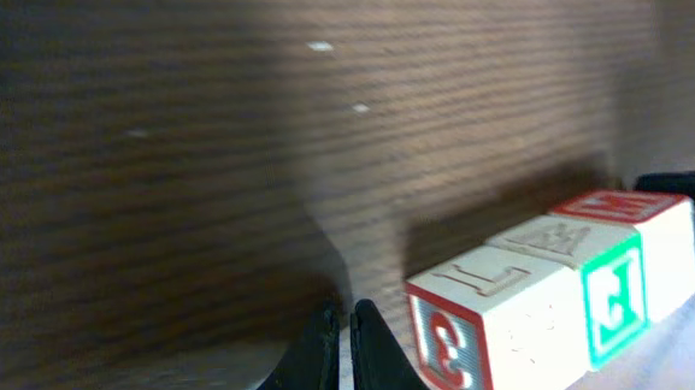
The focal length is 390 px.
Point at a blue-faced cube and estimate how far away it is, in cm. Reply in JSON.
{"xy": [495, 302], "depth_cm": 8.6}
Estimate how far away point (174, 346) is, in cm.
8.3
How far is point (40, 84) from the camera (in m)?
0.070
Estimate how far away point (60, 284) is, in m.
0.073
